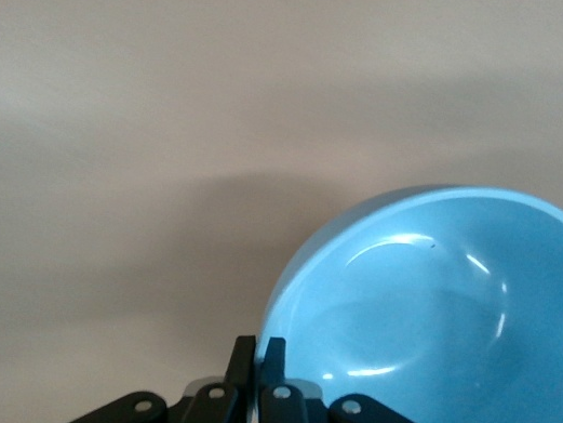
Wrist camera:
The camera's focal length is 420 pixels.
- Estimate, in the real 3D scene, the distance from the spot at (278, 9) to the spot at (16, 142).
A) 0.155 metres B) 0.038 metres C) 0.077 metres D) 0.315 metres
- A
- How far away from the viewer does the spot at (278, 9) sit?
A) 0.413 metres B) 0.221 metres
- B
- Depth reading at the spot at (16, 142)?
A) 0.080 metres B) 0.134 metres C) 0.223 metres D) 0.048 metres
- C
